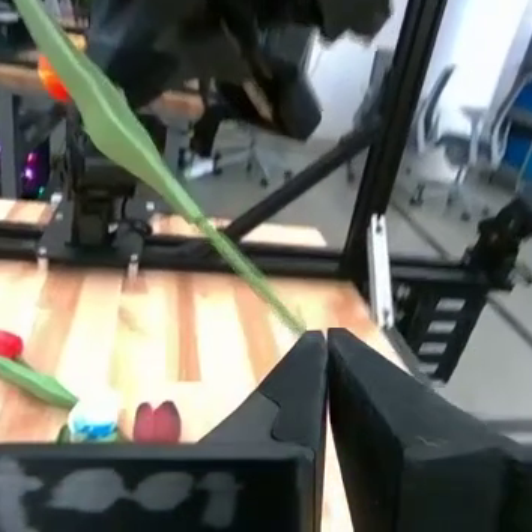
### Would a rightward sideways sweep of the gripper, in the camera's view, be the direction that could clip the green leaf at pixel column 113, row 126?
no

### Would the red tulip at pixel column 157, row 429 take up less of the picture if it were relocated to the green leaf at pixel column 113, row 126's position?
no

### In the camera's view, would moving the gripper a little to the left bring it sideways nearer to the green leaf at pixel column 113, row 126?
yes

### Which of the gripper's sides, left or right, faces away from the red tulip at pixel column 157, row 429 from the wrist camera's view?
right

